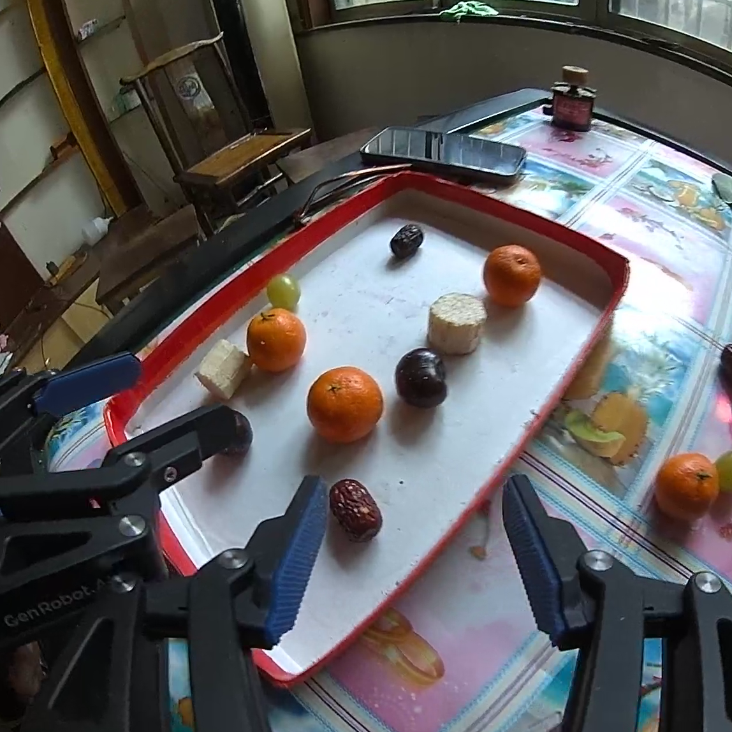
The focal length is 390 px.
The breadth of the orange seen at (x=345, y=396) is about four centimetres.
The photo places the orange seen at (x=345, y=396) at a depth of seventeen centimetres.
